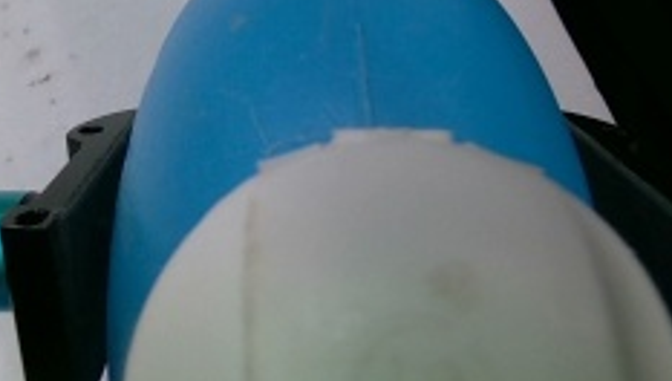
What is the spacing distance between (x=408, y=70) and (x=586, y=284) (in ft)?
0.11

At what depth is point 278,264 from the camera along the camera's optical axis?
6.1cm

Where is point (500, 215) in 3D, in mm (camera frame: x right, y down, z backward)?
(17, 2, -66)

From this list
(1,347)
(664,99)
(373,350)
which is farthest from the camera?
(664,99)

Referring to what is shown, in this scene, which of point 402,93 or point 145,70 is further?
point 145,70

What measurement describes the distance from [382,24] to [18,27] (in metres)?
0.19

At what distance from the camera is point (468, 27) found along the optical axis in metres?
0.09

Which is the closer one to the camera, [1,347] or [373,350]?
[373,350]

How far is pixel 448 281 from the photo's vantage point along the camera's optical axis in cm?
6.1

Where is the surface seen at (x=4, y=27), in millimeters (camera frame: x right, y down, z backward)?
(-124, -61, -221)

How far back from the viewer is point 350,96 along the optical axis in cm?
7.7

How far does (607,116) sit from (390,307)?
0.670 feet

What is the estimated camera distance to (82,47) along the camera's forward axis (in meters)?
0.22

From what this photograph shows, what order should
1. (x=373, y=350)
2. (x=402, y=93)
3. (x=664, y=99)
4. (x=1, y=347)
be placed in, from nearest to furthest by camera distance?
(x=373, y=350), (x=402, y=93), (x=1, y=347), (x=664, y=99)

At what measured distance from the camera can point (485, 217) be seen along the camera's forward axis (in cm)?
6.6

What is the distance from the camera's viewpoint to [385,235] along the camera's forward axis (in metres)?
0.06

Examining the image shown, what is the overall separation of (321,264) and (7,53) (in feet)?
0.68

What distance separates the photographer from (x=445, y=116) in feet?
0.26

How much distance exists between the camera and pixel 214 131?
0.254ft

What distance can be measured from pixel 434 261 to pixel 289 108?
2.7 cm

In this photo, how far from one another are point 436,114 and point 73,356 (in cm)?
5.8

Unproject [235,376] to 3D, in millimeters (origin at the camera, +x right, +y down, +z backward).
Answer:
(-9, 17, -57)

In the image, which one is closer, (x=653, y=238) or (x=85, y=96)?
(x=653, y=238)
